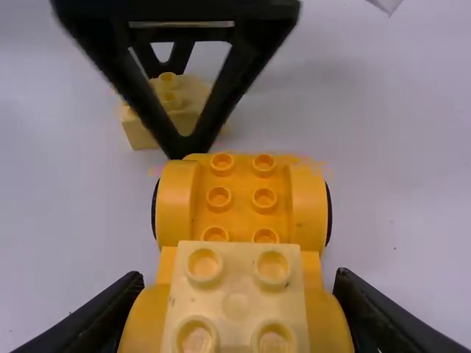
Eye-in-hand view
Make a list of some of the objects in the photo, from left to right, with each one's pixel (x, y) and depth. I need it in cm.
light yellow toy block: [224, 297], 6.6 cm
light yellow toy block: [225, 196], 10.2 cm

